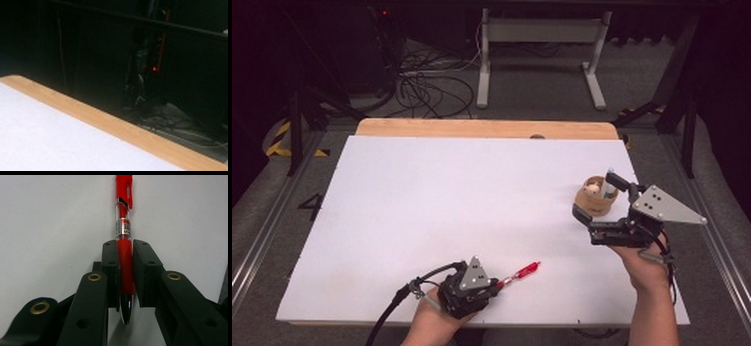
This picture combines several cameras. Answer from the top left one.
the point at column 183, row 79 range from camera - 209 centimetres.
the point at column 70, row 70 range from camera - 158 centimetres.
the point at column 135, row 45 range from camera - 207 centimetres.
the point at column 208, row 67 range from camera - 192 centimetres.
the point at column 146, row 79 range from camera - 221 centimetres.
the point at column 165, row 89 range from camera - 224 centimetres.
